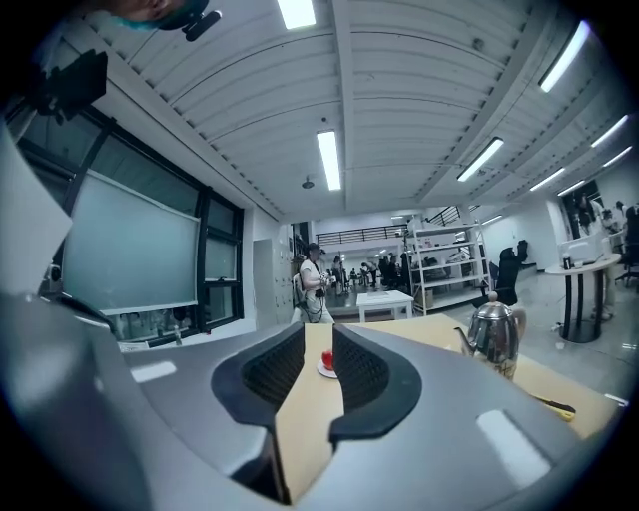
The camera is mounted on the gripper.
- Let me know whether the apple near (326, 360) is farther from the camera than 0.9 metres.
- No.
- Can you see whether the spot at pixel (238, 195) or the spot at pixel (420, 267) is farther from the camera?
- The spot at pixel (420, 267).
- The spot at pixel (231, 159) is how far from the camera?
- 1.84 metres.
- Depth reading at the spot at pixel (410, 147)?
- 1.85 metres.
